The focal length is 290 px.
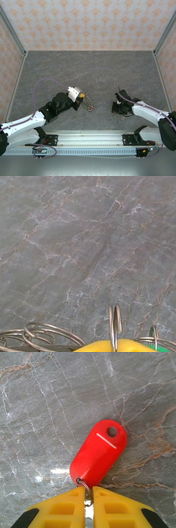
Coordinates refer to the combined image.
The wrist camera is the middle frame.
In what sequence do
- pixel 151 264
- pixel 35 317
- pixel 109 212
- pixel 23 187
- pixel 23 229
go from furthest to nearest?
pixel 23 187
pixel 109 212
pixel 23 229
pixel 151 264
pixel 35 317

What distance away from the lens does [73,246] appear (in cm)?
34.8

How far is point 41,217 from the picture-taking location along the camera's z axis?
1.247ft

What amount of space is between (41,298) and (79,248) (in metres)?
0.080

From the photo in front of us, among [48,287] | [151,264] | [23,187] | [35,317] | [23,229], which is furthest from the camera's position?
[23,187]

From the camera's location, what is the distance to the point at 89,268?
1.073 feet

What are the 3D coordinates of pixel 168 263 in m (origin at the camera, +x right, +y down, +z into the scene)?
(0.094, -0.001, 0.336)

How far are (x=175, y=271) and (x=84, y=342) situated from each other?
0.134 meters

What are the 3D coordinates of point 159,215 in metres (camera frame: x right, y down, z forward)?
(0.099, -0.067, 0.392)

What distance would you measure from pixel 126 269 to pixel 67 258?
0.225 feet

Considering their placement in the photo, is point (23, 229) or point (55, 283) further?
point (23, 229)

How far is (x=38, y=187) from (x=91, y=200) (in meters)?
0.081

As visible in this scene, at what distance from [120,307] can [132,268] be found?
2.10 inches

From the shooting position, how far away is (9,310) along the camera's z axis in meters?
0.291

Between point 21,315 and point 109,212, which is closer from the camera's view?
point 21,315

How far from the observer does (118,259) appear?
337mm

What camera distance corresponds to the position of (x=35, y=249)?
343 mm

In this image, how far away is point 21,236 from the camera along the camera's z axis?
0.356 metres

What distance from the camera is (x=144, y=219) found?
385mm

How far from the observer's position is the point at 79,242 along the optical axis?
0.353 m

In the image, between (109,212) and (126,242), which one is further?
(109,212)

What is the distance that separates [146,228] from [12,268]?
17.1cm

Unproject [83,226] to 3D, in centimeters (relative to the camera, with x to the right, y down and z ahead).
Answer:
(-0.5, -4.8, 37.1)
